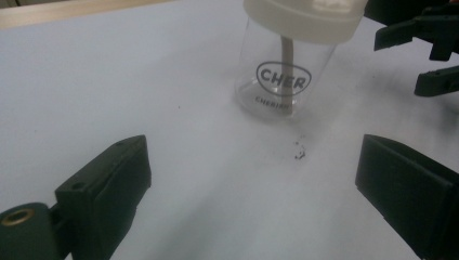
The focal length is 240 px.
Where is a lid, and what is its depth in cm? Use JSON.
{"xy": [313, 21], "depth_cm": 13.9}
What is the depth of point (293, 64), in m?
0.171
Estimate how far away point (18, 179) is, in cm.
14.9
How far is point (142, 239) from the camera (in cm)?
13.7
